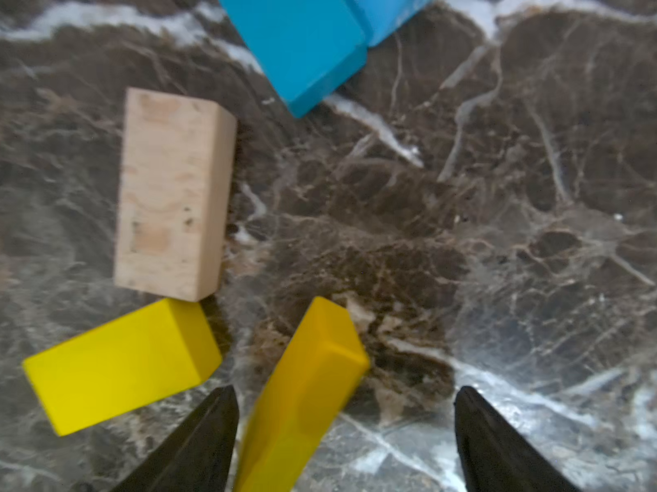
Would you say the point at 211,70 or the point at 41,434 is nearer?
the point at 211,70

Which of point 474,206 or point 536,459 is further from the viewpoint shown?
point 474,206

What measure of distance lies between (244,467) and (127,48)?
0.14m

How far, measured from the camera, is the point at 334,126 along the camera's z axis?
0.310ft

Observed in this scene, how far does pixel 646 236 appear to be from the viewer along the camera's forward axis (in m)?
0.09

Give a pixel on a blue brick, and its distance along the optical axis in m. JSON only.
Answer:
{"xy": [301, 46], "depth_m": 0.079}

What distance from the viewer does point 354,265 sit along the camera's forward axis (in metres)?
0.10

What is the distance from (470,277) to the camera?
0.09 metres

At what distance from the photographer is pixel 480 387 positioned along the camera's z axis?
0.10 metres

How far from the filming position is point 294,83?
0.08m

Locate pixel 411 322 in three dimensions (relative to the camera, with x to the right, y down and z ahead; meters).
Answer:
(0.030, 0.026, 0.099)

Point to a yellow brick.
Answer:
(305, 396)

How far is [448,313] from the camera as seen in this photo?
97mm

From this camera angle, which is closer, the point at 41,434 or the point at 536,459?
the point at 536,459

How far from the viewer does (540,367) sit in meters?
0.10

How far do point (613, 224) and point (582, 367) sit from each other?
48mm

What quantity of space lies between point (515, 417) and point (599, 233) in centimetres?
6.8

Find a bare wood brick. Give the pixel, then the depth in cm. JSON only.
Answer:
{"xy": [168, 192], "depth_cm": 8.9}

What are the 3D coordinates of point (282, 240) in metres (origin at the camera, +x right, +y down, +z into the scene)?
(-0.017, -0.002, 0.101)

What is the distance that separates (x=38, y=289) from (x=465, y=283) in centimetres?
16.6
